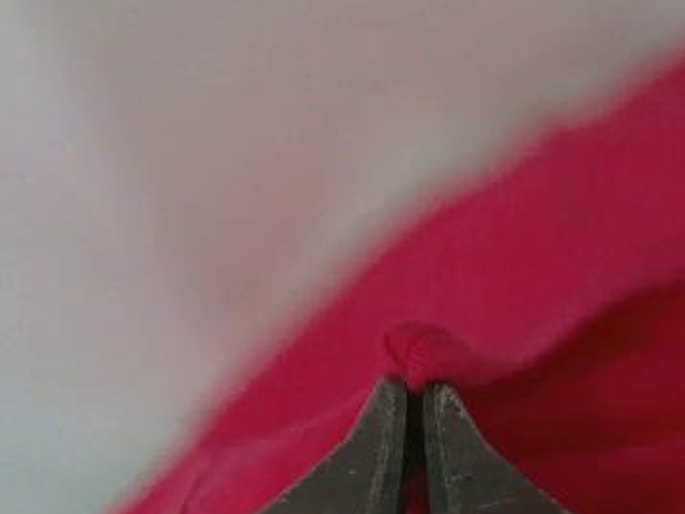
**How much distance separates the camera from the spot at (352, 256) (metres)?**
0.579

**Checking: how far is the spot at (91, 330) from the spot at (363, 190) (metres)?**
0.249

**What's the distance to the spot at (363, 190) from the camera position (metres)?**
0.536

